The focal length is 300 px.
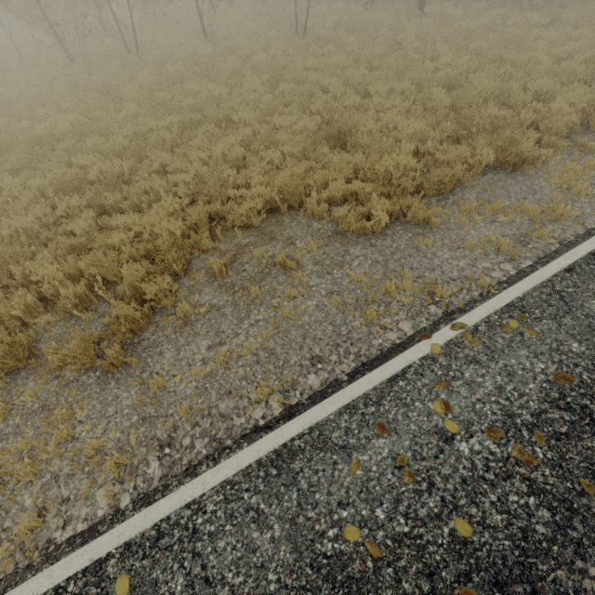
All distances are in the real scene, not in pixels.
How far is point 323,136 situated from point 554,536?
334 inches

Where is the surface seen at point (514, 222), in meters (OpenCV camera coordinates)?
(3.79, -1.31, 5.20)

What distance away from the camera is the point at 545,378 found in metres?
3.27

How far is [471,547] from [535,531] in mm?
557

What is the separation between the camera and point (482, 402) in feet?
10.5

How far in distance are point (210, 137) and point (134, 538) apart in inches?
315

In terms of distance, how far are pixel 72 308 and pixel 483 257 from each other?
6569 millimetres

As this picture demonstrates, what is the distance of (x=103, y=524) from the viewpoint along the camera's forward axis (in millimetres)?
2902

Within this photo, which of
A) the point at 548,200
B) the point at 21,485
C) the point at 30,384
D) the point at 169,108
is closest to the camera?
the point at 21,485

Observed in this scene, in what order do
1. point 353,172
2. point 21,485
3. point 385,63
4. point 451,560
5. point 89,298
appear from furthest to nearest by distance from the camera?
point 385,63 → point 353,172 → point 89,298 → point 21,485 → point 451,560

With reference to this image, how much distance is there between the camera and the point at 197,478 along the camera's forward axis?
3.04 metres

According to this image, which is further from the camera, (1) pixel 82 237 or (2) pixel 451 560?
(1) pixel 82 237

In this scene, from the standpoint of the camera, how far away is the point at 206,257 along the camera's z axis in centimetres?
538

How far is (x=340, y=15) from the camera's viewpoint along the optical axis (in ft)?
53.9

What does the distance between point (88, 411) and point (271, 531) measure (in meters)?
2.70

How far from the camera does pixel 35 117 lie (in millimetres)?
10070

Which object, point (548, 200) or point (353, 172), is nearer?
point (548, 200)

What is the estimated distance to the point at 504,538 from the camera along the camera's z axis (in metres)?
2.47

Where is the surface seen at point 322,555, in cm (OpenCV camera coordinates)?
(21, 219, 252)

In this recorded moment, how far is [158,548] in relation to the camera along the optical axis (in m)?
2.68

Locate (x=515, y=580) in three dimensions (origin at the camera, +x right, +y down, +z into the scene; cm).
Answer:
(169, 219, 230)

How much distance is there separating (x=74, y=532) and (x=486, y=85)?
12.1 meters

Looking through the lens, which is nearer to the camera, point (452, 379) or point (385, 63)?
point (452, 379)
